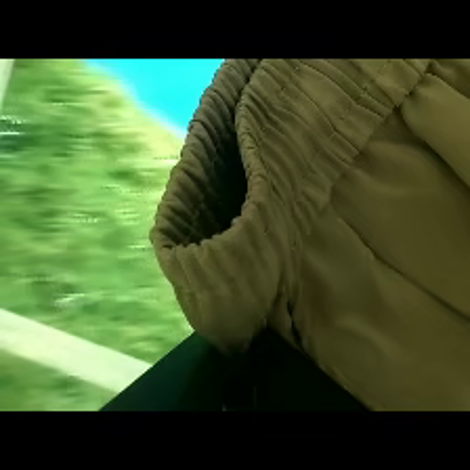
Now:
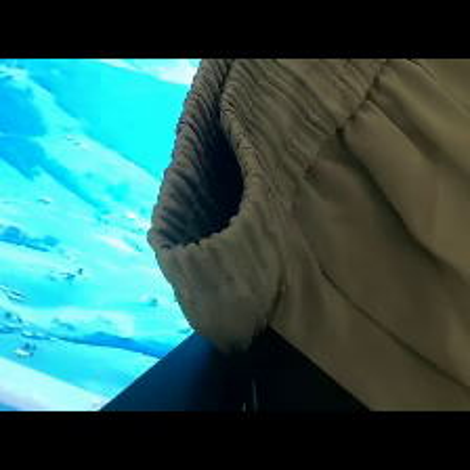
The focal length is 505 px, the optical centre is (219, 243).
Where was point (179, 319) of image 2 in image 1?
hidden
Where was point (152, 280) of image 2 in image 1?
hidden
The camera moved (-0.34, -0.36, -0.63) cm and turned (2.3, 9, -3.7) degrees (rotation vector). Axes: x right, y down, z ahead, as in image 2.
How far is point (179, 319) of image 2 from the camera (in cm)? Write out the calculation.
In image 1: hidden, so can't triangulate
Estimated depth ≈ 28.0 cm
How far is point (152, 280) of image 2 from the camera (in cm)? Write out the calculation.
In image 1: hidden, so can't triangulate
Estimated depth ≈ 28.3 cm
